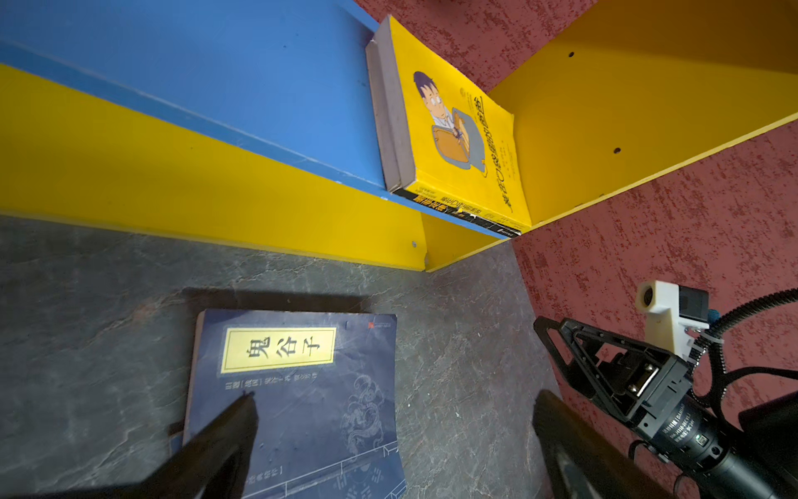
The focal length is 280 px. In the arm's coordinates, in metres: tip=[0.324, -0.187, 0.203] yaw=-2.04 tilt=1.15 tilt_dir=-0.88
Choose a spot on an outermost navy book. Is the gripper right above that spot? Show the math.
Outermost navy book: at (311, 361)
Spot straight below the gripper: (227, 417)
Error right in the picture ~ 0.052 m
Error up in the picture ~ 0.041 m
Picture right, in the arm's axes = (cos(yaw), sin(yaw)) = (cos(-2.04), sin(-2.04)) = (-0.452, -0.892)
Picture up, in the arm's axes = (-sin(yaw), cos(yaw)) = (0.892, -0.452)
Move = error right * picture right + error up * picture up = 0.052 * (-0.452, -0.892) + 0.041 * (0.892, -0.452) = (0.013, -0.065) m
New position = tip + move = (0.324, -0.187) + (0.013, -0.065) = (0.337, -0.252) m
Distance to move = sqrt(0.013**2 + (-0.065)**2) = 0.066 m
Lined up (within 0.02 m)? 0.066 >= 0.02, so no
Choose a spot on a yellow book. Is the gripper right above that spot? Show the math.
Yellow book: at (444, 130)
Spot straight below the gripper: (227, 417)
Error right in the picture ~ 0.070 m
Error up in the picture ~ 0.198 m
Picture right, in the arm's axes = (cos(yaw), sin(yaw)) = (cos(-2.04), sin(-2.04)) = (-0.452, -0.892)
Picture up, in the arm's axes = (-sin(yaw), cos(yaw)) = (0.892, -0.452)
Move = error right * picture right + error up * picture up = 0.070 * (-0.452, -0.892) + 0.198 * (0.892, -0.452) = (0.145, -0.152) m
New position = tip + move = (0.324, -0.187) + (0.145, -0.152) = (0.469, -0.339) m
Distance to move = sqrt(0.145**2 + (-0.152)**2) = 0.210 m
Lined up (within 0.02 m)? 0.210 >= 0.02, so no
